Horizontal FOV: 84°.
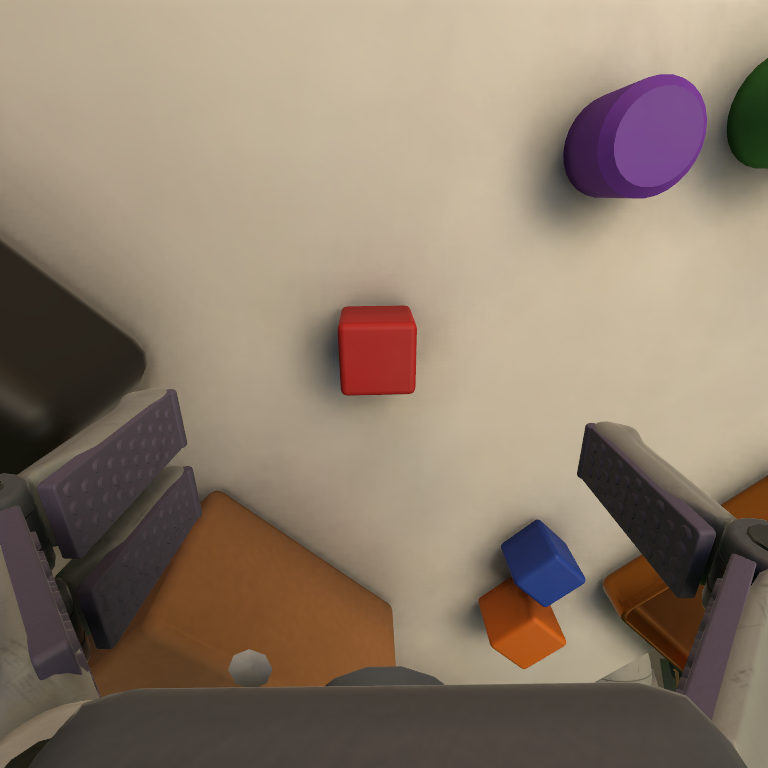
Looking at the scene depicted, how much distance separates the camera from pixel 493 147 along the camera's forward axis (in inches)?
7.17

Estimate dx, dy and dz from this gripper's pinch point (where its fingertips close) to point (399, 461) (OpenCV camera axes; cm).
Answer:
(0.9, 2.4, 11.6)

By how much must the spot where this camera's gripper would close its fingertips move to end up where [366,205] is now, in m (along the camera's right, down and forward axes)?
(-0.008, -0.101, 0.058)

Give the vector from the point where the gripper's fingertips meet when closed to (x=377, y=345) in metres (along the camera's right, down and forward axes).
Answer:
(-0.003, -0.037, 0.050)

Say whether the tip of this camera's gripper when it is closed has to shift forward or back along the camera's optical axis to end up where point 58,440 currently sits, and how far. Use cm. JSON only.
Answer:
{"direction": "forward", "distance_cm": 2.0}

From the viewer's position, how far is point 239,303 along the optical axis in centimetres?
20.5

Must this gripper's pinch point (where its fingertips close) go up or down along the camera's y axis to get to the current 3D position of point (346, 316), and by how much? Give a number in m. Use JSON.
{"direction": "up", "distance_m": 0.051}

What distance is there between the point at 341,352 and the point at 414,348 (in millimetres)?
31

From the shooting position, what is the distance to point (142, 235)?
0.191 m

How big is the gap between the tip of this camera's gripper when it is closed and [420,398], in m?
0.102

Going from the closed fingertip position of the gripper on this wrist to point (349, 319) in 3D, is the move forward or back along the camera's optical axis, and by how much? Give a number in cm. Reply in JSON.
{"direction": "forward", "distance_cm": 5.3}

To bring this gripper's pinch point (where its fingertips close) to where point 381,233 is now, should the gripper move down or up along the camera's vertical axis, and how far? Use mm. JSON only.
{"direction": "up", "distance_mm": 90}

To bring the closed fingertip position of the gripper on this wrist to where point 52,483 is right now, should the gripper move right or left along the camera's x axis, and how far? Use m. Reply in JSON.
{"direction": "left", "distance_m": 0.063}

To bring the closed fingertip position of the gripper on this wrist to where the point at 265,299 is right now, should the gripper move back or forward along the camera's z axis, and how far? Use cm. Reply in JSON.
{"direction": "forward", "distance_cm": 7.4}

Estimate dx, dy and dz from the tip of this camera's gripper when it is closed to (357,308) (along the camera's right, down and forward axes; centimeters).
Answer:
(-1.3, -5.7, 7.0)

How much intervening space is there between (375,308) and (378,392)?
4.1cm

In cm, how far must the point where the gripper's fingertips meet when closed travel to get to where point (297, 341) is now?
10.3

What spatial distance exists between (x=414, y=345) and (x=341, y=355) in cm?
3.2

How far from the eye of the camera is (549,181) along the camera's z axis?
18.8 cm

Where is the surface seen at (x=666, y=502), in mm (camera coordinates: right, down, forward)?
(62, 26, 93)
